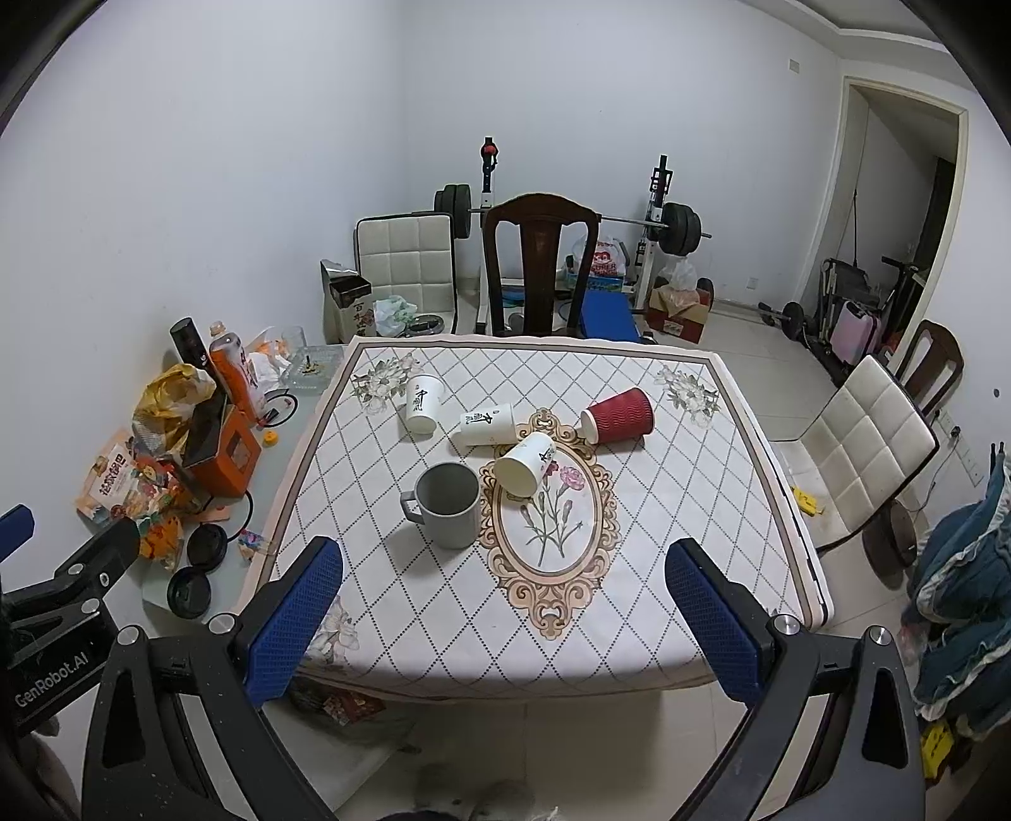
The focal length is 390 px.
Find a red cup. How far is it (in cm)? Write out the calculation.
Position in the image: (619, 417)
Endpoints: (607, 400), (624, 439)
Size in the image = √((624 - 607)² + (439 - 400)²) = 43 px
True size ≈ 7.1 cm
Depth = focal length · true size / size in the image = 390 · 7.1 / 43 = 64.4 cm
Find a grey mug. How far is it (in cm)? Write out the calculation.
Position in the image: (447, 491)
Endpoints: (421, 475), (478, 532)
Size in the image = √((478 - 421)² + (532 - 475)²) = 81 px
True size ≈ 10.7 cm
Depth = focal length · true size / size in the image = 390 · 10.7 / 81 = 51.5 cm
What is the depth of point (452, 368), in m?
0.810
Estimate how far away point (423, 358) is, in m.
0.832
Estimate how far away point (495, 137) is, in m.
1.808
